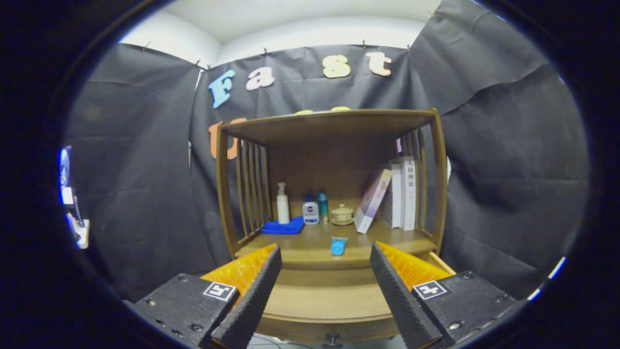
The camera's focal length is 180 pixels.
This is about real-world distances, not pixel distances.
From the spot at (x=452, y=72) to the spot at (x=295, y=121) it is 99.8 cm.
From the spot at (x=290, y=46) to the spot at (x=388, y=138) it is 131.5 cm.
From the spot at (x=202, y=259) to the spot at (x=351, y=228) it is 116.9 cm.
